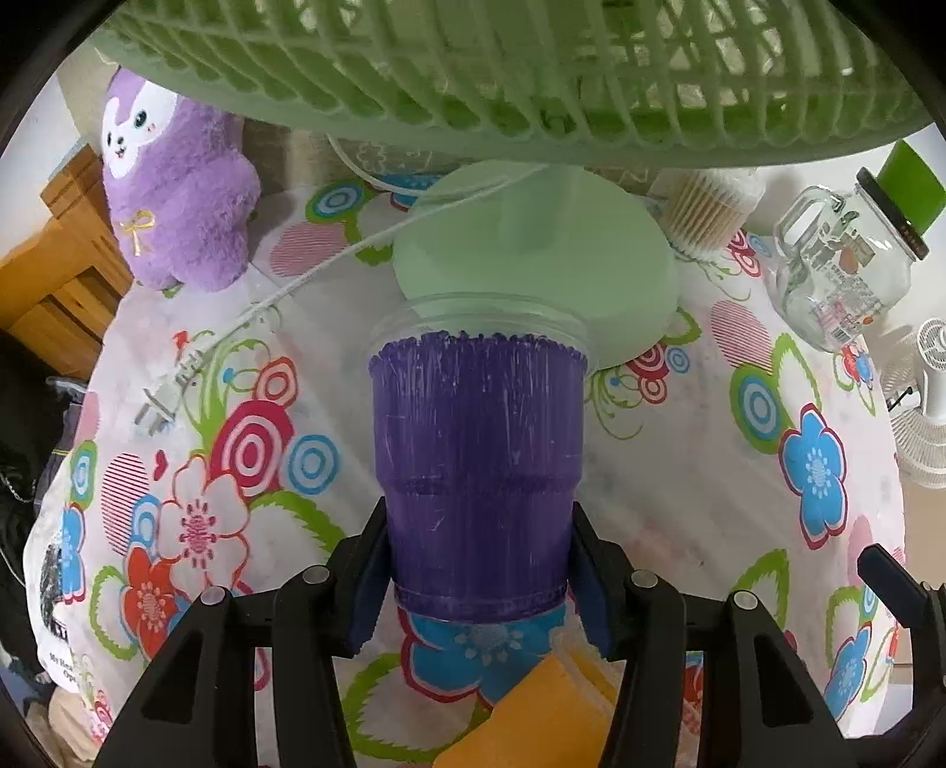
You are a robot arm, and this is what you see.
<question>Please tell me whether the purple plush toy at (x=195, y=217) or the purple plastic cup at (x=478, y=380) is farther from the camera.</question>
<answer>The purple plush toy</answer>
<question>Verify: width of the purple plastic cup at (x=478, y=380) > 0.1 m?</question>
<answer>No</answer>
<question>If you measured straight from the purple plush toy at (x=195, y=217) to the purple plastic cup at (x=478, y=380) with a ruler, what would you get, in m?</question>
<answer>0.21 m</answer>
